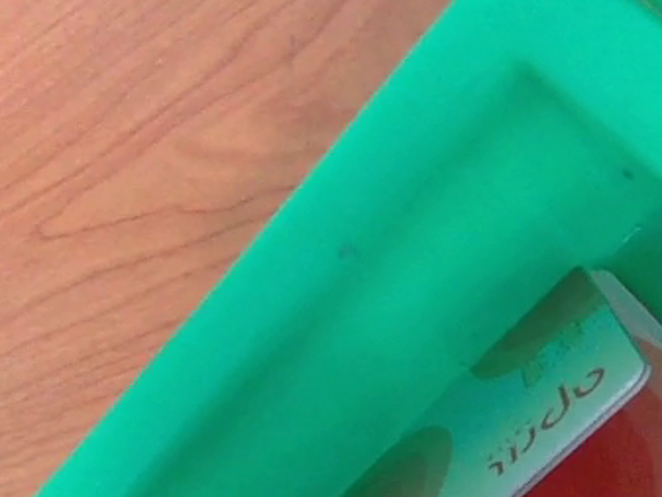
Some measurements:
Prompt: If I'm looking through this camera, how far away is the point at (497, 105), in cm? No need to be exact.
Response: 8

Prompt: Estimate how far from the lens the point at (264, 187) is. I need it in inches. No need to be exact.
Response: 7

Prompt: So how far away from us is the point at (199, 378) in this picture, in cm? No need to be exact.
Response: 9

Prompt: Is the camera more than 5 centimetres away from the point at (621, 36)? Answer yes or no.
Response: yes

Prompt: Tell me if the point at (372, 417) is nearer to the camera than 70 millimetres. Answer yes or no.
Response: no

